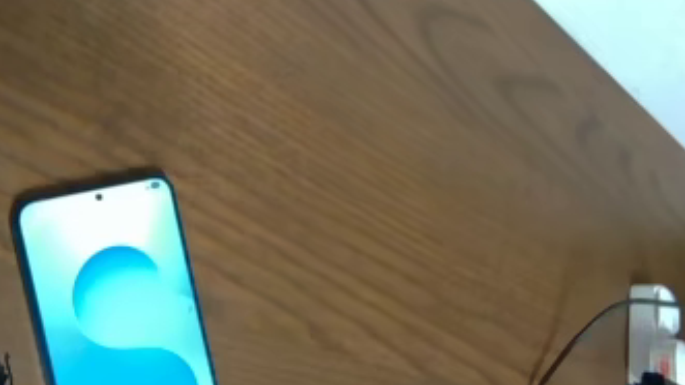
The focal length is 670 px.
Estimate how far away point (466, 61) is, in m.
0.52
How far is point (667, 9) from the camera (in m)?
0.60
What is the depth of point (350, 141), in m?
0.42
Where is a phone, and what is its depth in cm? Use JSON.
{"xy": [96, 228], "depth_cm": 29.4}
